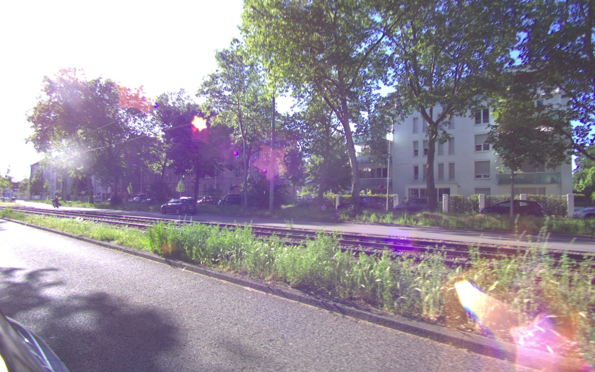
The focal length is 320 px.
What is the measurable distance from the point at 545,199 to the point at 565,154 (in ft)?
35.1

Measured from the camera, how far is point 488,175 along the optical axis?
115 ft

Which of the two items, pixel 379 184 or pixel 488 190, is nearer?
pixel 488 190

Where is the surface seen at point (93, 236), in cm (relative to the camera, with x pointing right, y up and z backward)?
(-657, -158, -1029)

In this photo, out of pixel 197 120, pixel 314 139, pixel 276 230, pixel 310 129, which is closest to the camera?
pixel 276 230

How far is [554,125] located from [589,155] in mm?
2419

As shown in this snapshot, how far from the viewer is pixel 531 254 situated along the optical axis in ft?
28.4

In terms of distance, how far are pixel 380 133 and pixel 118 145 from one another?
38.6 m

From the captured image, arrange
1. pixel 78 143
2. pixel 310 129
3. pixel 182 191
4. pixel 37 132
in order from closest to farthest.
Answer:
pixel 310 129
pixel 37 132
pixel 78 143
pixel 182 191

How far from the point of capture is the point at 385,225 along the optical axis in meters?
19.1

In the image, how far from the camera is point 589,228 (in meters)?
14.0

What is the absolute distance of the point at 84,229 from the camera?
11.3 metres

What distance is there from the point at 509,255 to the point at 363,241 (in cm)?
423

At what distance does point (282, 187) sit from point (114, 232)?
21745 mm

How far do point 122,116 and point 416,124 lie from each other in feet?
132

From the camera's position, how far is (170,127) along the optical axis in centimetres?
4169

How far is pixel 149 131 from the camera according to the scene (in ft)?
149

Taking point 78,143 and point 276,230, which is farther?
point 78,143

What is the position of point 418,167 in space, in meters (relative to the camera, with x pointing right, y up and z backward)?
(14.82, 2.21, -39.68)

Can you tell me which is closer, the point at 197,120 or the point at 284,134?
the point at 284,134

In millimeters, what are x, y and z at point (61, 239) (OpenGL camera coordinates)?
(-7974, -1750, -10785)

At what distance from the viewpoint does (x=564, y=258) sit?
26.8 feet

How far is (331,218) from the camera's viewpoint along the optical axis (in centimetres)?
2187
